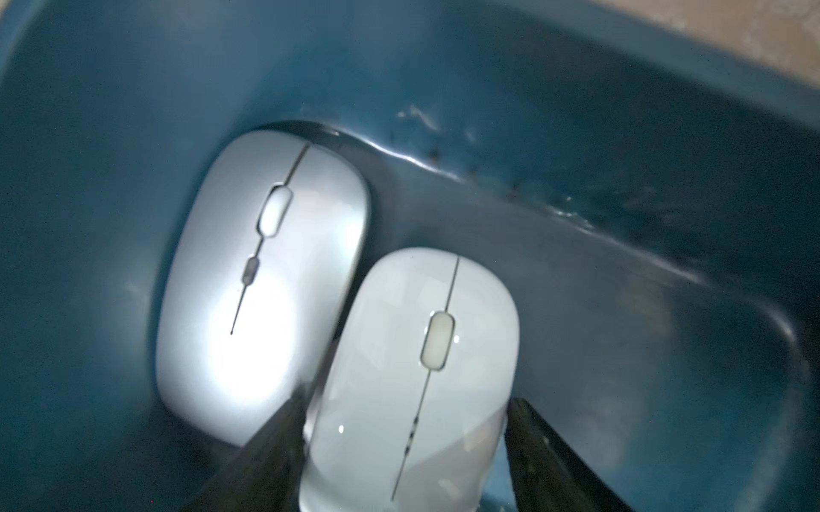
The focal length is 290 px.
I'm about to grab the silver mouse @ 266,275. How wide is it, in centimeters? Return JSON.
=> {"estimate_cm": 5.7}
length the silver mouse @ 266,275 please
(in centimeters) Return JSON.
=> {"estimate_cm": 10.0}
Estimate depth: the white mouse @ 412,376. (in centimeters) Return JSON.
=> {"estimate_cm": 8.2}
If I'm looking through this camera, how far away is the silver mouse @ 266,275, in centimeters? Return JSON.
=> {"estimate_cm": 9.1}
